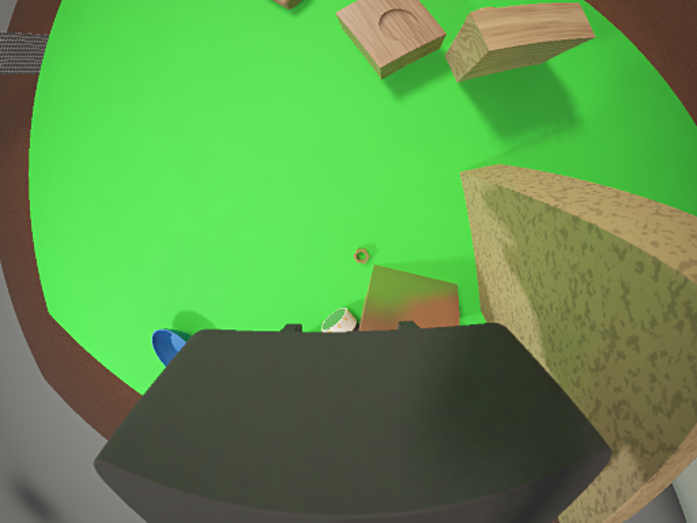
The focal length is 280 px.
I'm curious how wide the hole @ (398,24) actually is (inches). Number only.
1
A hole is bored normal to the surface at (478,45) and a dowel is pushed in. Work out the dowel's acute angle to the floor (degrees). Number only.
1
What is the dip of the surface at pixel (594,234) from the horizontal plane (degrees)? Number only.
90
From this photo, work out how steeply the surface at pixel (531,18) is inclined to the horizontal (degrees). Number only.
0
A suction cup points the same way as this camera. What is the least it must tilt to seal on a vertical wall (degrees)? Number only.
67
